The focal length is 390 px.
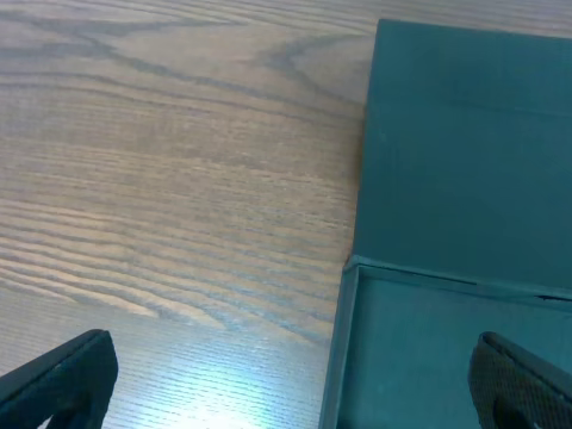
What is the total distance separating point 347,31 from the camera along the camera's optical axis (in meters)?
0.373

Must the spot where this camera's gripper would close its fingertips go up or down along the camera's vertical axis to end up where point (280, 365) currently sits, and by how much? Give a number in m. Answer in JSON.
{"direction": "down", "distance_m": 0.089}

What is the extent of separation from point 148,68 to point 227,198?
0.516 ft

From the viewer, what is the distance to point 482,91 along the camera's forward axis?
1.145 ft

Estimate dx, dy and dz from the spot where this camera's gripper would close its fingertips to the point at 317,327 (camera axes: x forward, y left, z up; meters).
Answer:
(0.224, -0.026, -0.059)

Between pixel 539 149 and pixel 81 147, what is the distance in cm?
40.5

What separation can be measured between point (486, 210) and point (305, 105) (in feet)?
0.596

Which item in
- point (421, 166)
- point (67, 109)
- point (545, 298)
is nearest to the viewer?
point (545, 298)

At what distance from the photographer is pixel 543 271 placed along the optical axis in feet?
0.796

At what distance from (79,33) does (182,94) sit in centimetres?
13.5

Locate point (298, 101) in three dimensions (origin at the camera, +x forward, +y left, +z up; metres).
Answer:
(0.361, -0.012, 0.105)

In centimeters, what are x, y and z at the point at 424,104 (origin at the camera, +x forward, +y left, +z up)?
(34.7, -12.5, 9.9)

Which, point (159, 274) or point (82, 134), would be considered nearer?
point (159, 274)

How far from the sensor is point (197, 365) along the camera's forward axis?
321 mm

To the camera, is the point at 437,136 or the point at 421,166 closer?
the point at 421,166

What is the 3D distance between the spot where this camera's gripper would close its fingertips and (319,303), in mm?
233

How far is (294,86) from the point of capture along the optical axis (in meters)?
0.365

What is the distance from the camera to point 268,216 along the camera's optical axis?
341mm

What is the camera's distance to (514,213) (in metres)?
0.268

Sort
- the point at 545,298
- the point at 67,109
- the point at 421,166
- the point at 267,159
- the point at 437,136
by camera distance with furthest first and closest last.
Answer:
1. the point at 67,109
2. the point at 267,159
3. the point at 437,136
4. the point at 421,166
5. the point at 545,298

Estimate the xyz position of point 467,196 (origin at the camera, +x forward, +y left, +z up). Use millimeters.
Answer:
(278, -131, 13)

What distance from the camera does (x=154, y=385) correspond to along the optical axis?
1.051ft

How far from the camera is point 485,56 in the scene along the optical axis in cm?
35.6

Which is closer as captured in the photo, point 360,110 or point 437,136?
point 437,136

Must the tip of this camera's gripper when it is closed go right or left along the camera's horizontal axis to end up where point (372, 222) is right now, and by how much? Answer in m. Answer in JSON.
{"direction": "right", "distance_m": 0.058}

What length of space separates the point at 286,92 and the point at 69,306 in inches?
10.81

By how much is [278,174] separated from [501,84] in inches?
8.64
